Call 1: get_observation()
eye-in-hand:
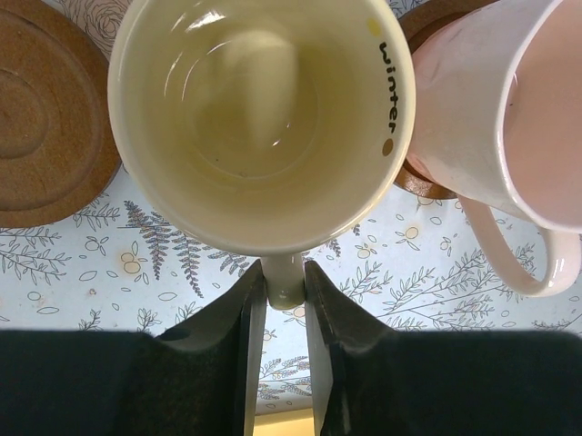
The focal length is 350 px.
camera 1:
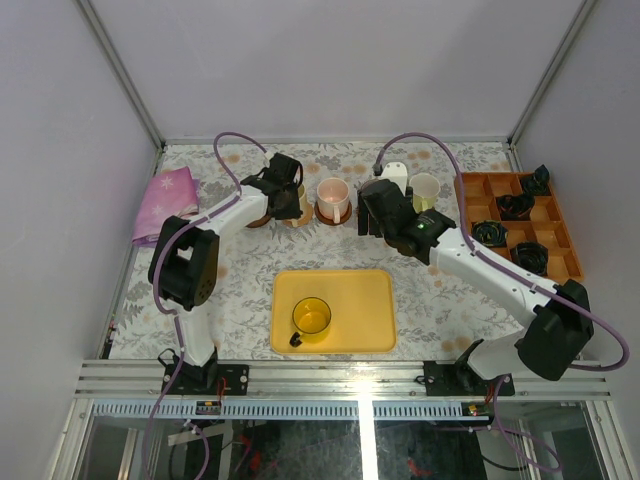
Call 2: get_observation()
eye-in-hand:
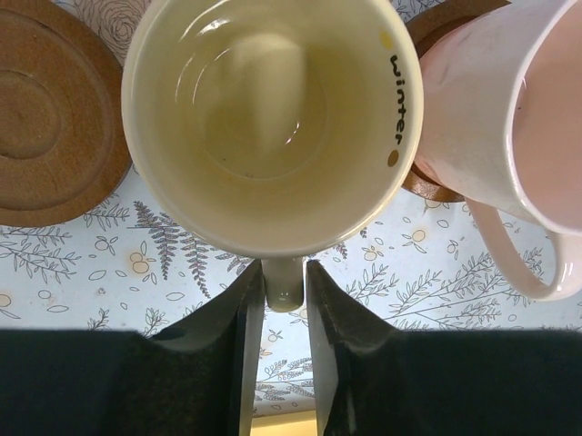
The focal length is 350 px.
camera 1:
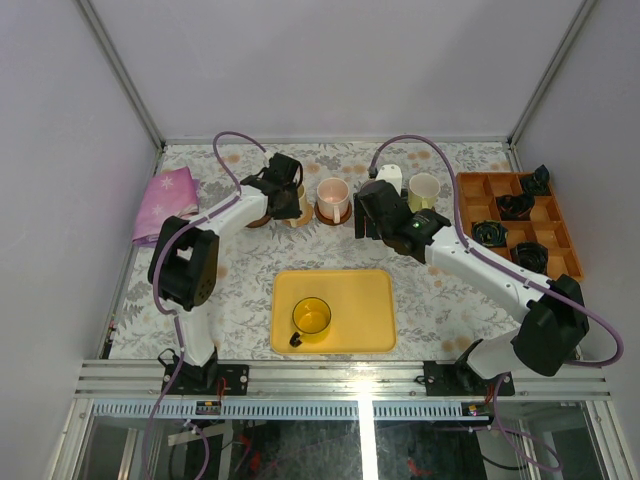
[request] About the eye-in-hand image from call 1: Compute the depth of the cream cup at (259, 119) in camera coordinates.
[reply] 146 mm.
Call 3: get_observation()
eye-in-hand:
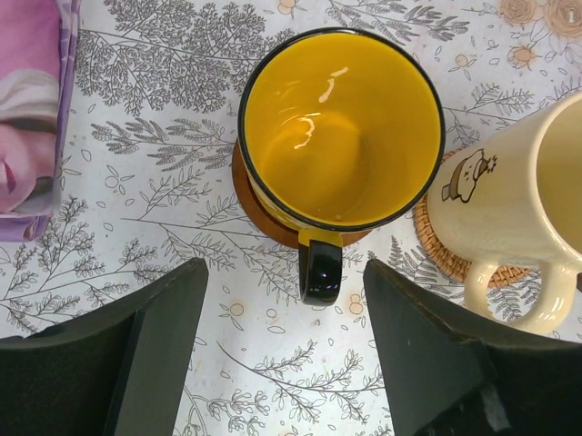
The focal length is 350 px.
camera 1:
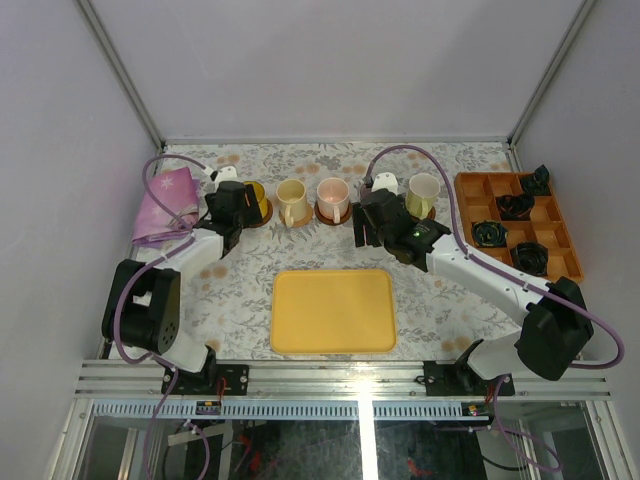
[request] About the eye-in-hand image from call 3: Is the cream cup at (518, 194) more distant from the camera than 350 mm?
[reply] No.
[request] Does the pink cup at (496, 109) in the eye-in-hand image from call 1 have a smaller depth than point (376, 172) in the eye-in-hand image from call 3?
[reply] Yes.
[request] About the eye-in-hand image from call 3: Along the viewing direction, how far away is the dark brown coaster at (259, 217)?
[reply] 223 mm.
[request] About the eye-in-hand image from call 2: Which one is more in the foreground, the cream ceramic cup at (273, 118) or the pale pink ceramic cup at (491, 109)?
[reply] The pale pink ceramic cup.
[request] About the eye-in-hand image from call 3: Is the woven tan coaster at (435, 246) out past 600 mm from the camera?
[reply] No.
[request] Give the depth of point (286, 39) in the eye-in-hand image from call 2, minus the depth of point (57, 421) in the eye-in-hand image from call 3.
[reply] 67 mm.
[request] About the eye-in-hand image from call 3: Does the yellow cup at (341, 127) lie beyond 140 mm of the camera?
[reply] Yes.
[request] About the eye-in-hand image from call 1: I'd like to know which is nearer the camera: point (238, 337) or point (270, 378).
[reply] Point (238, 337).
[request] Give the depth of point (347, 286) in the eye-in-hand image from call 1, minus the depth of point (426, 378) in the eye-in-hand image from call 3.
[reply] 146 mm.
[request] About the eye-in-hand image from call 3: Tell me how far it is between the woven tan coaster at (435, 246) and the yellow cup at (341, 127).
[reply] 101 mm.
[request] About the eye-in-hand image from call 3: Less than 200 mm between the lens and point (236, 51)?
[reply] No.
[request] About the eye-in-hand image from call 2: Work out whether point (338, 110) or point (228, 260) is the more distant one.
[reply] Point (228, 260).
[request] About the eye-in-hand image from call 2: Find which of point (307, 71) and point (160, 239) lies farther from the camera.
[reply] Point (160, 239).
